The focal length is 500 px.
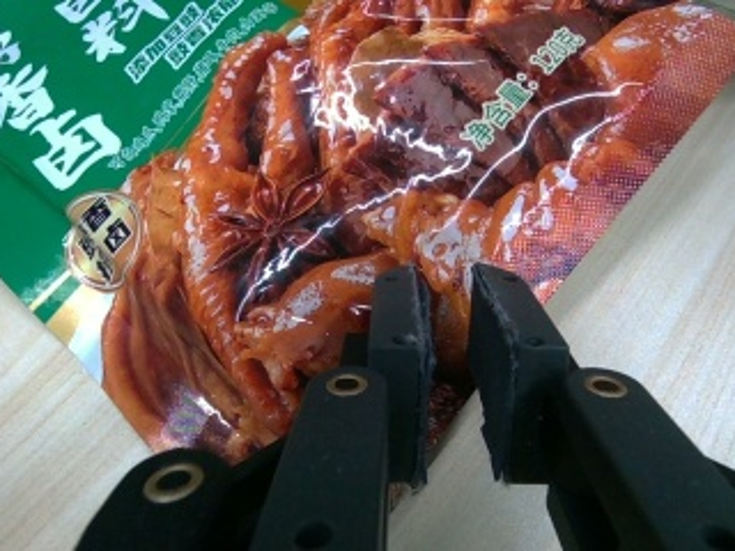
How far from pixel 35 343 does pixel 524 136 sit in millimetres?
128

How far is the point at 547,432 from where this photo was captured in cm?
7.1

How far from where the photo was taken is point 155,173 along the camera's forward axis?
0.128m

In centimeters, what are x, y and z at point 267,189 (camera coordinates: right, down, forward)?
(-2.4, -2.1, 12.0)

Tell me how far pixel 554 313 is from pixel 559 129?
4.4 centimetres

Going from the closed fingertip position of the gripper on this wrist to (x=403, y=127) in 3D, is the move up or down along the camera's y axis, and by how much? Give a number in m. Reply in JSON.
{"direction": "up", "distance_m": 0.041}

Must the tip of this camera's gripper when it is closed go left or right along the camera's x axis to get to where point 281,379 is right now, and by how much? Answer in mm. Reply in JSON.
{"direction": "left", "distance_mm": 37}

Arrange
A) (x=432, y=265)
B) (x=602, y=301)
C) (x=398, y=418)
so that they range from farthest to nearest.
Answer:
(x=602, y=301) → (x=432, y=265) → (x=398, y=418)

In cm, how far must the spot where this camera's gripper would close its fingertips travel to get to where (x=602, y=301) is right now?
4.3

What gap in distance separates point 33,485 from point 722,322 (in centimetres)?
16.5

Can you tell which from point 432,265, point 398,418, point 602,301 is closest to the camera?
point 398,418

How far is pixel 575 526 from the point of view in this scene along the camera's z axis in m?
0.062

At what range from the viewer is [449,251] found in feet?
0.335

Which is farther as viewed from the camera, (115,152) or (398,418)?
(115,152)

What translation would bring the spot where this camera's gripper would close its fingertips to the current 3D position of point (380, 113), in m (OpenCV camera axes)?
(-0.015, -0.044, 0.005)

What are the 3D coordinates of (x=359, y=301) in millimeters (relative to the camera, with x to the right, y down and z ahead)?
(-2, 6, 109)

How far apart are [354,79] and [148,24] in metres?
0.067

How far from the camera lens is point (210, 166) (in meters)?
0.126

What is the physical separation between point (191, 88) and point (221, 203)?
0.036m

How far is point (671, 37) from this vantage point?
110mm

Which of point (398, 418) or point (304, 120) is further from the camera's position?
point (304, 120)

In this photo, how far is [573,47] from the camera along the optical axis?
115mm

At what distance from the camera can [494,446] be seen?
0.078 metres

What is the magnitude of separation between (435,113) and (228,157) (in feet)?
0.170

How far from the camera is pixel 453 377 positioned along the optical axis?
94 millimetres

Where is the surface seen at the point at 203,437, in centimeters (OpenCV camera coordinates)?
(-3.6, 3.5, 11.1)
